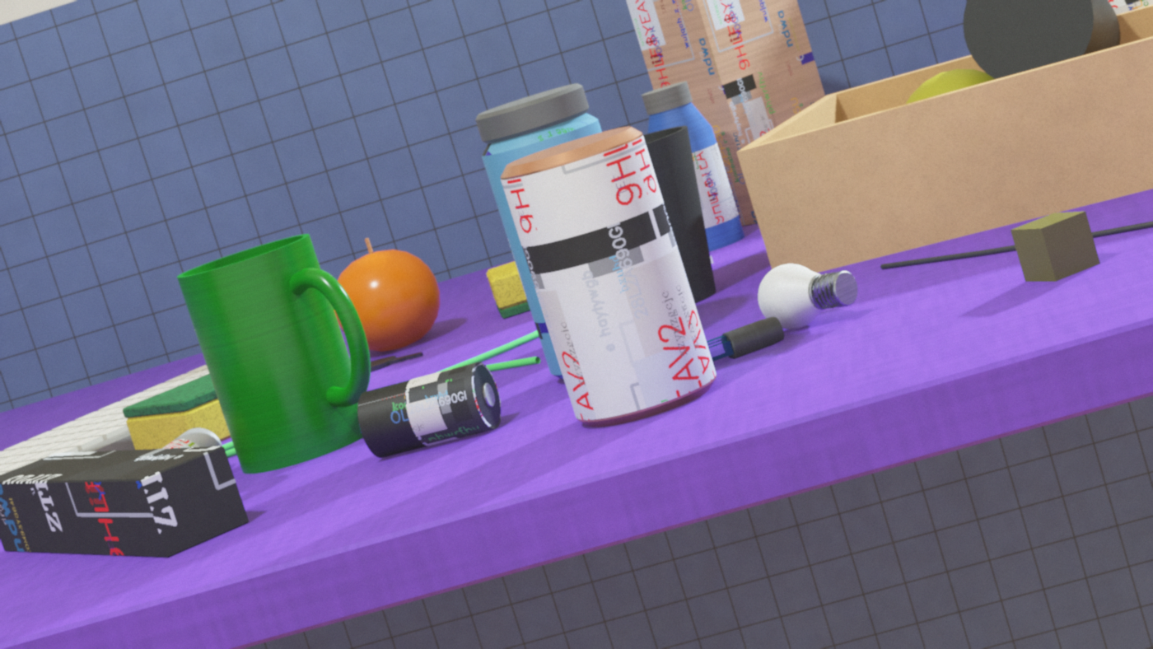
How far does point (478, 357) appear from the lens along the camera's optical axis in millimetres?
1417

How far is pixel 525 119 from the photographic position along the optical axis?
122.1 centimetres

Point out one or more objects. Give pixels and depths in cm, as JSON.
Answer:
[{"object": "can", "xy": [609, 277], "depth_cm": 108.6}, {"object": "mug", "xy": [279, 352], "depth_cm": 126.1}]

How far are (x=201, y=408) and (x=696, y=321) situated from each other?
41.0 centimetres

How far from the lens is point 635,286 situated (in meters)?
1.089

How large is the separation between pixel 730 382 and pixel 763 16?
58.8 cm

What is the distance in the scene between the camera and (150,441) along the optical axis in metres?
1.453

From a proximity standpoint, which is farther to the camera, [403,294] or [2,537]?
[403,294]

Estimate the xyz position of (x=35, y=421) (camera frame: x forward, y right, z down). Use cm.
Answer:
(181.8, -39.2, 7.0)

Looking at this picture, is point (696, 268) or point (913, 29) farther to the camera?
point (913, 29)

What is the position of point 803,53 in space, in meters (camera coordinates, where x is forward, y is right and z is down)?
(1.680, 0.152, -0.181)

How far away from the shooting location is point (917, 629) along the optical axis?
1.907 meters

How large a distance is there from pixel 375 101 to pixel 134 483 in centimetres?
79.3

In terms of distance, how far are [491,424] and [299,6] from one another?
0.763 meters

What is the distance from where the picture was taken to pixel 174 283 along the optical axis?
1918 millimetres

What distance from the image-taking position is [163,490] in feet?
3.685

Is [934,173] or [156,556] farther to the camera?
[934,173]

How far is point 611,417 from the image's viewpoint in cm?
110.0
